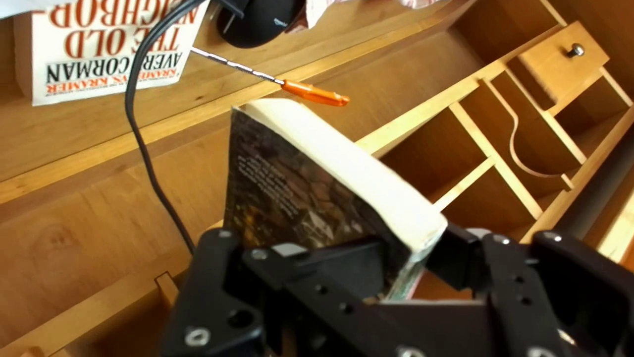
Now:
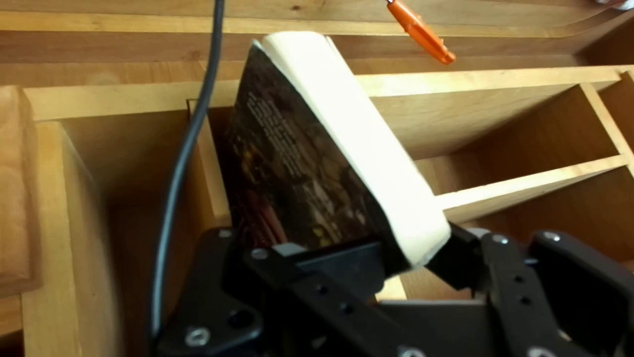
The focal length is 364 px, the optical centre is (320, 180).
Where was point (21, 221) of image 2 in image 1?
out of view
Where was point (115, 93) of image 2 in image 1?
[96, 304]
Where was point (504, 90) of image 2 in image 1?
[392, 140]
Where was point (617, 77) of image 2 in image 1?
[476, 85]
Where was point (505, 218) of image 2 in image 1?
hidden
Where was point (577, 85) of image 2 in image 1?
[447, 107]
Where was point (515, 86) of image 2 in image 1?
[399, 134]
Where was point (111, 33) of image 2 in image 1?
[38, 190]
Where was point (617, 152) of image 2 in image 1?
[485, 157]
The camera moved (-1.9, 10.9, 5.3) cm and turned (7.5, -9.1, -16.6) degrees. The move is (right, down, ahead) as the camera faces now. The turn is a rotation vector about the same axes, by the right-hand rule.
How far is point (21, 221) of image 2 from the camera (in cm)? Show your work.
Match in image 1: out of view, so can't triangulate
Depth: about 12.9 cm
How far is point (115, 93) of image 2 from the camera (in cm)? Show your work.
Match in image 1: (96, 304)
Lens distortion: small
With the camera's turn undone = (96, 304) rotated by (-7.5, 9.1, 16.6) degrees = (131, 286)
Parallax in y = 286 - 93 = 193 px
Pixels from centre = 286 - 180 = 106 px
Depth = (focal length * move down - pixels from centre * move ahead) / parallax = (364 * 10.9 - 106 * 5.3) / 193 = (3967.6 - 561.8) / 193 = 3405.8 / 193 = 17.6 cm
